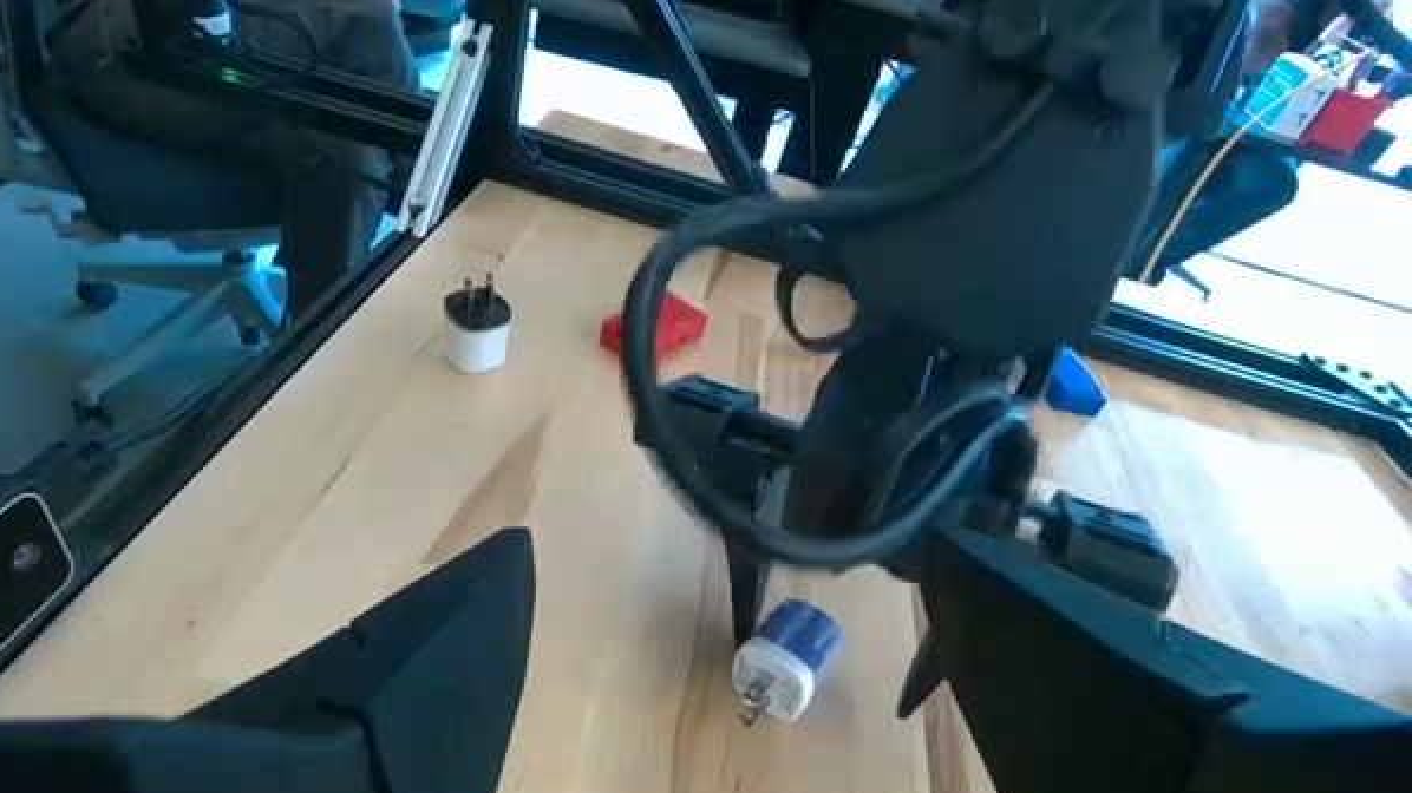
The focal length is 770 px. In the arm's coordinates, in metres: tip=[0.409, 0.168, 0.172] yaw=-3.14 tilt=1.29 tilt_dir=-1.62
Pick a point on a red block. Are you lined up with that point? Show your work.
Red block: at (685, 319)
Where the gripper would land if it went straight down: below the image
Error right in the image ~ 0.024 m
Error up in the image ~ 0.332 m
Image right, in the arm's axes = (cos(yaw), sin(yaw)) = (cos(-3.14), sin(-3.14)) = (-1.000, -0.002)
Image up, in the arm's axes = (-sin(yaw), cos(yaw)) = (0.002, -1.000)
Move = error right * image right + error up * image up = 0.024 * (-1.000, -0.002) + 0.332 * (0.002, -1.000) = (-0.023, -0.332) m
Target = tip + move = (0.409, 0.168) + (-0.023, -0.332) = (0.386, -0.164) m
Distance to move = sqrt((-0.023)**2 + (-0.332)**2) = 0.333 m
Lined up (within 0.02 m)? 0.333 >= 0.02, so no
